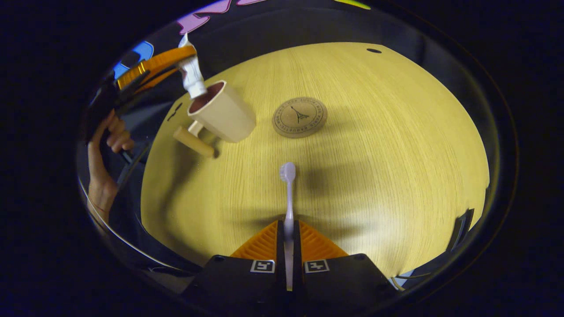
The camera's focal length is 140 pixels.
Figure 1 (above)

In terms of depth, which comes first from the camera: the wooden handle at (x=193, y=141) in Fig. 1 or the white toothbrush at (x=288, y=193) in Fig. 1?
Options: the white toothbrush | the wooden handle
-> the white toothbrush
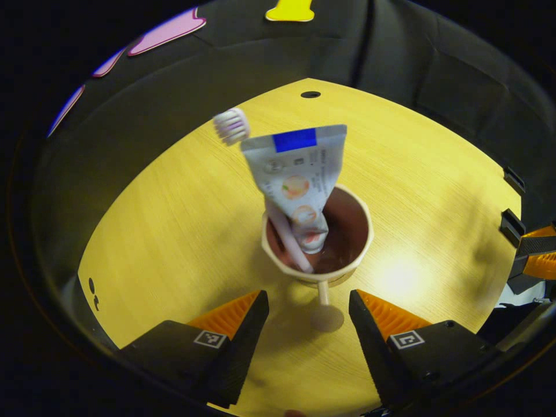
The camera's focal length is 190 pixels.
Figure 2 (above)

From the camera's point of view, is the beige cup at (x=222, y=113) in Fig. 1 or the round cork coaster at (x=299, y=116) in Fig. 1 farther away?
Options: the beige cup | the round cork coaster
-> the round cork coaster
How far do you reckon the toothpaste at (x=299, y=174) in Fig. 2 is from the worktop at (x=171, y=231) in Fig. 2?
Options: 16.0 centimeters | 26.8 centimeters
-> 26.8 centimeters
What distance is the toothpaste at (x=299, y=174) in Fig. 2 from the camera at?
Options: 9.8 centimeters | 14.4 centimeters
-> 9.8 centimeters
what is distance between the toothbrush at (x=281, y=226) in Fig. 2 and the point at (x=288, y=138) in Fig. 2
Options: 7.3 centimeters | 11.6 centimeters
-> 7.3 centimeters
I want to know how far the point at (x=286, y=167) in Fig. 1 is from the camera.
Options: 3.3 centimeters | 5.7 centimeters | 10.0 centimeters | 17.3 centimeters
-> 17.3 centimeters
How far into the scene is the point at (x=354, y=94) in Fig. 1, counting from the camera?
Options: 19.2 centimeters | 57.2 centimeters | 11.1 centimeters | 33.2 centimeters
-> 19.2 centimeters
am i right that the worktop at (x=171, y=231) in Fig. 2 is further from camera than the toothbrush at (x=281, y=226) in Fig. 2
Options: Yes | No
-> Yes
